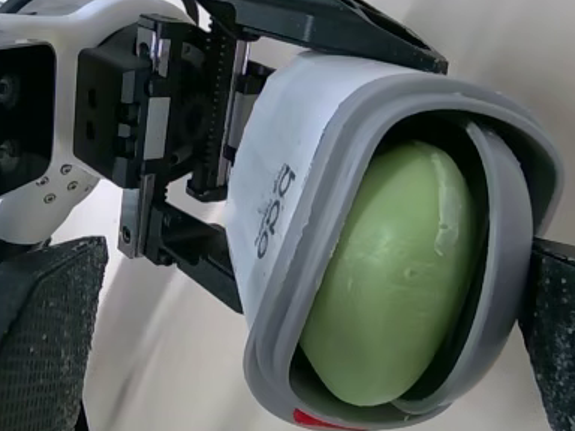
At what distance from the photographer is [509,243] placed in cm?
8.7

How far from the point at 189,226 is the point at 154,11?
0.074 m

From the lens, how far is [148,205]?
0.183m

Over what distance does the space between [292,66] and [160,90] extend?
51 mm

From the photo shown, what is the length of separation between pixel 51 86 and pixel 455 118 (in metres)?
0.120

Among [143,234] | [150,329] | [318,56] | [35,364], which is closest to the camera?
[35,364]

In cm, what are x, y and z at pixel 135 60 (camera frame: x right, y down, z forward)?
(-4.3, -4.4, 16.3)

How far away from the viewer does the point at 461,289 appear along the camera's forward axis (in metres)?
0.090

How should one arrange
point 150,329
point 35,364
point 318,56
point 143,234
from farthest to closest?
1. point 150,329
2. point 143,234
3. point 318,56
4. point 35,364

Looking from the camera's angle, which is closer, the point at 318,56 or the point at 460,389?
the point at 460,389

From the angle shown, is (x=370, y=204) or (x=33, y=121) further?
(x=33, y=121)

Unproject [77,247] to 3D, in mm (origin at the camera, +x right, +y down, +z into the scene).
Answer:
(-33, 5, 89)

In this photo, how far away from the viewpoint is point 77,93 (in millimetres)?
174

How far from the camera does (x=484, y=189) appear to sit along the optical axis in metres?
0.091

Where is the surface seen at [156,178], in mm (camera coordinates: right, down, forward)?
(-41, -11, 179)

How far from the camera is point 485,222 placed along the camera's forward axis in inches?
3.53

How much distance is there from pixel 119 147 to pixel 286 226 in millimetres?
96

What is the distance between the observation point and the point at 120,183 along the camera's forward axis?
172 mm

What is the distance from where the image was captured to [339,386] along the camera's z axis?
0.311ft

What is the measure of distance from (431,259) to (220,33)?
0.397 ft

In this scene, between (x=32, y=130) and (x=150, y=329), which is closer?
(x=32, y=130)

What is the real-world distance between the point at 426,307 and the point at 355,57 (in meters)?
0.056

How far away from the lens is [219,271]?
17.3 centimetres
